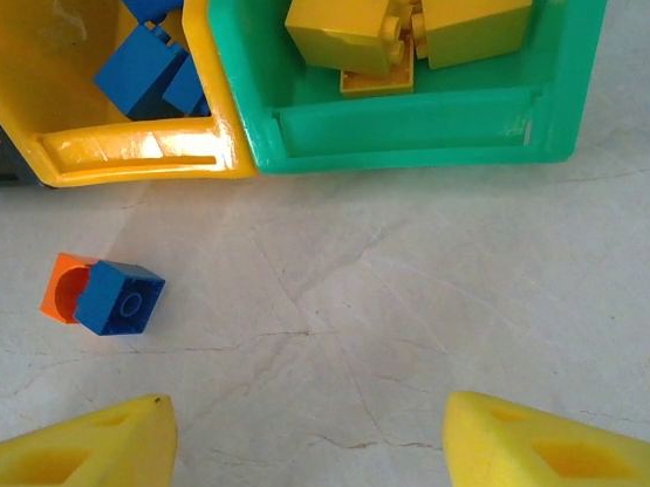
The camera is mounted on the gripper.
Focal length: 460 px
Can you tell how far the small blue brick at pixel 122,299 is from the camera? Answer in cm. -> The distance from the camera to the small blue brick at pixel 122,299 is 21.5 centimetres.
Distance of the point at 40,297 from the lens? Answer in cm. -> Looking through the camera, the point at 40,297 is about 26.2 centimetres away.
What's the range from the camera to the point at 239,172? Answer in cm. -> The camera is separated from the point at 239,172 by 19.2 centimetres.
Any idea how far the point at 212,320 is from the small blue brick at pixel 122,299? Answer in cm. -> The distance from the point at 212,320 to the small blue brick at pixel 122,299 is 4.4 centimetres.
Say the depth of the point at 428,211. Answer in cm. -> From where the picture was taken, the point at 428,211 is about 20.4 centimetres away.
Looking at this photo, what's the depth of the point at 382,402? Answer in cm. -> From the lens, the point at 382,402 is about 19.8 centimetres away.
